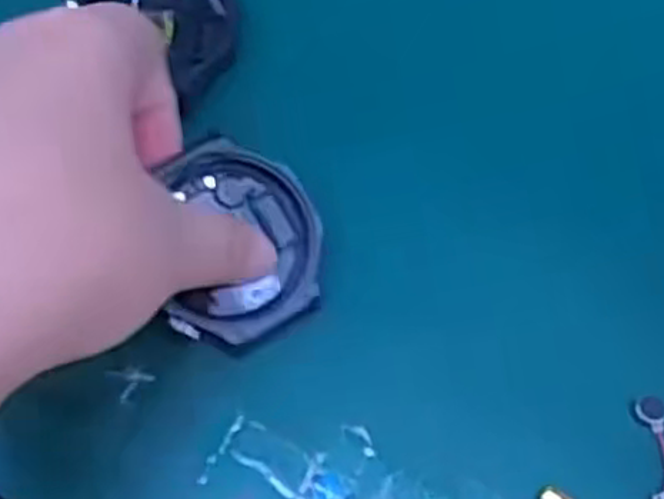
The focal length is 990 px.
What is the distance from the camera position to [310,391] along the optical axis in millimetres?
262

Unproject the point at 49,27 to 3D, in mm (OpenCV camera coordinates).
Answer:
(-60, -47, 206)

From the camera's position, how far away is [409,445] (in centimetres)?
26.0

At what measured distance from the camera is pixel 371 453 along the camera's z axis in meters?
0.26

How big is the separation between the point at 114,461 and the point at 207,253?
66mm

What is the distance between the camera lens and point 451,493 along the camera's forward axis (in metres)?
0.25

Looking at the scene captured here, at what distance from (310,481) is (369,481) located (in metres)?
0.01

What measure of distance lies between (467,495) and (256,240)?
83mm

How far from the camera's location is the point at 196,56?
0.30 meters

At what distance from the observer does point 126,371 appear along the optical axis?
260 mm

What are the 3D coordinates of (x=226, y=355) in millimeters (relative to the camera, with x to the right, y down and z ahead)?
(-28, 28, 264)

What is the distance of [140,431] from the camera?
10.07 inches

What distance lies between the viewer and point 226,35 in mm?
298

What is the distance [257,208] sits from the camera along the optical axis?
27.0 cm

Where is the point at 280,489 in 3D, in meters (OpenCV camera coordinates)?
(-0.013, 0.061, 0.252)
